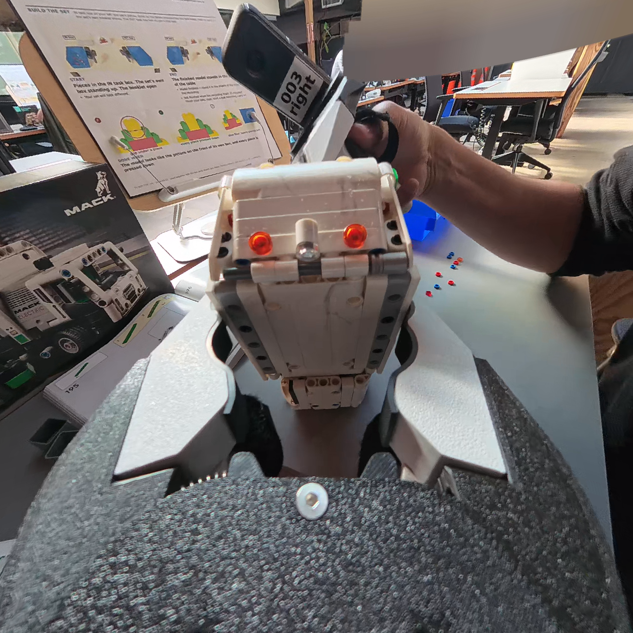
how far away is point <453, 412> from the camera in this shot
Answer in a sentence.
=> The z-distance from the camera to point <453, 412> is 2.8 in.
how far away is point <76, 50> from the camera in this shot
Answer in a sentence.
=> The z-distance from the camera to point <76, 50> is 13.8 in.
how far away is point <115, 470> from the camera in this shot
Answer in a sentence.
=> The z-distance from the camera to point <115, 470> is 2.3 in.
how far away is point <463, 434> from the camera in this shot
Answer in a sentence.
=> The z-distance from the camera to point <463, 434> is 2.6 in.
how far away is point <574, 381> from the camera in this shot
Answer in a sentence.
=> The z-distance from the camera to point <574, 381> is 10.8 in.
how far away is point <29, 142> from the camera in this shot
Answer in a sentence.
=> The z-distance from the camera to point <29, 142> is 101.9 in.
